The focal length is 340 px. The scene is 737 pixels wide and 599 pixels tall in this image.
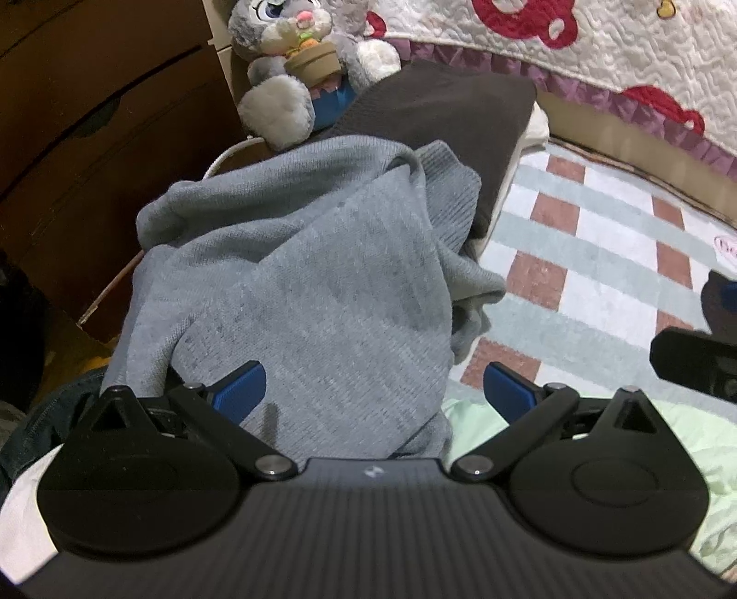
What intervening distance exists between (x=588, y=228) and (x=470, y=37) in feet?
1.31

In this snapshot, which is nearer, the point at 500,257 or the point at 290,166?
the point at 290,166

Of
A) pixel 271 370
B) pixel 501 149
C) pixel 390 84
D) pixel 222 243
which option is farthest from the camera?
pixel 390 84

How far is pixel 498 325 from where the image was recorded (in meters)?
0.35

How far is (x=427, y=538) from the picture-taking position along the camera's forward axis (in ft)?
0.14

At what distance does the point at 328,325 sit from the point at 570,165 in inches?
21.20

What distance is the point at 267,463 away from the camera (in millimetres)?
62

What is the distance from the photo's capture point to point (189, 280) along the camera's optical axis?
0.24 metres

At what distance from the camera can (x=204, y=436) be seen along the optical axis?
0.07 m

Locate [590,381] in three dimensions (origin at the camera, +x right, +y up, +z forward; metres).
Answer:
(0.229, -0.103, 0.303)

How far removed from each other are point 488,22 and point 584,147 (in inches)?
11.43

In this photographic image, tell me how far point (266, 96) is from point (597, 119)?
21.81 inches

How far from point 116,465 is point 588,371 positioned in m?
0.39

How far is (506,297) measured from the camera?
37.1 centimetres

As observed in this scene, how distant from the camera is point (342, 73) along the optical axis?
496mm

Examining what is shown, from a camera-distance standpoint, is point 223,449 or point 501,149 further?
point 501,149

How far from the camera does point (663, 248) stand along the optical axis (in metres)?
0.40

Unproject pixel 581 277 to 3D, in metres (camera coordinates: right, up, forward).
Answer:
(0.259, 0.009, 0.378)

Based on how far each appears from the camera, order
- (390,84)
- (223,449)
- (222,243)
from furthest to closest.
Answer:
(390,84) → (222,243) → (223,449)

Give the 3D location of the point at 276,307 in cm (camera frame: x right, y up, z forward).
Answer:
(-5.9, -1.4, 20.2)

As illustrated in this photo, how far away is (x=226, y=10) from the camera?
0.43 m

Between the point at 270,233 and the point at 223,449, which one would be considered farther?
the point at 270,233

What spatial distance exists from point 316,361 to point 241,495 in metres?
0.14
